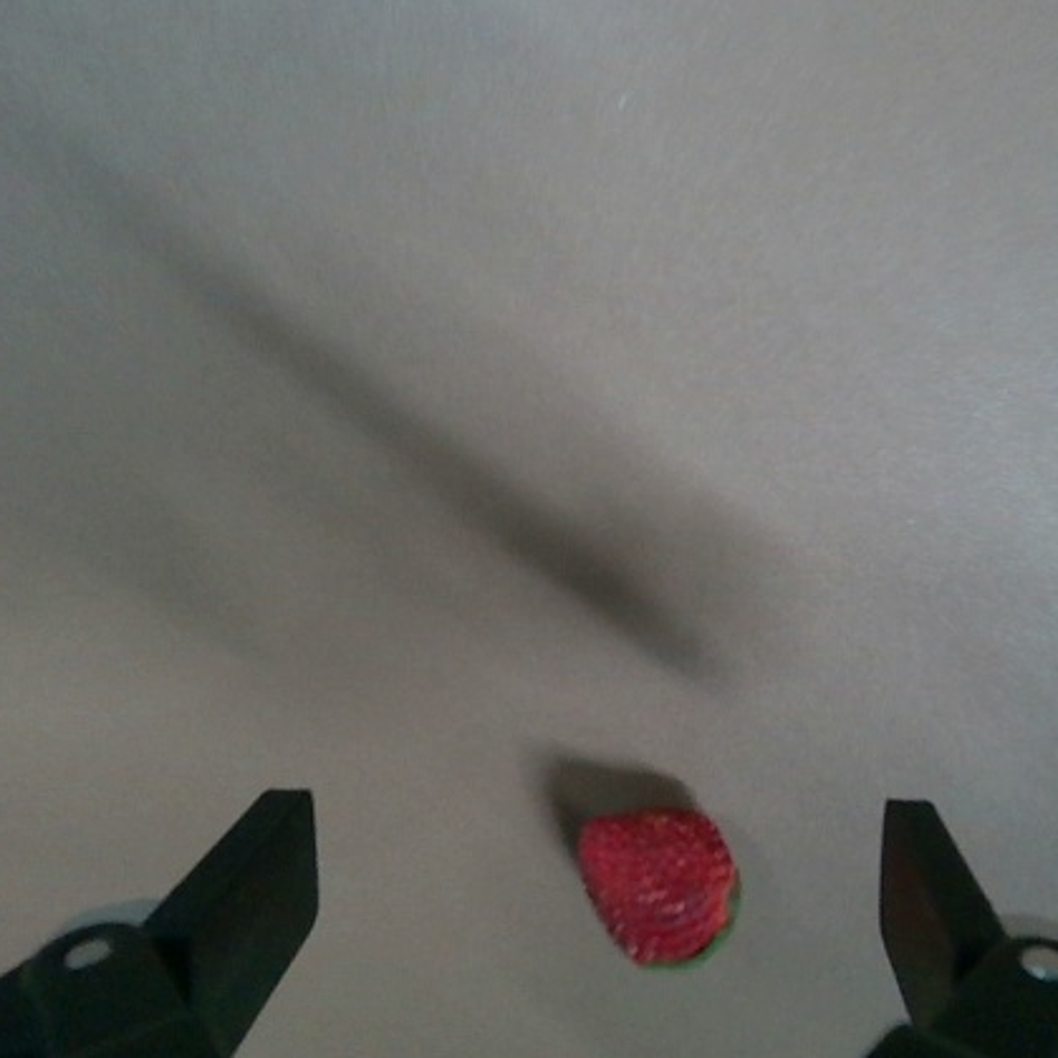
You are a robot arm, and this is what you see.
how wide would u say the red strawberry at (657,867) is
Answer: 3.1 centimetres
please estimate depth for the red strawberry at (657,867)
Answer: 20.5 centimetres
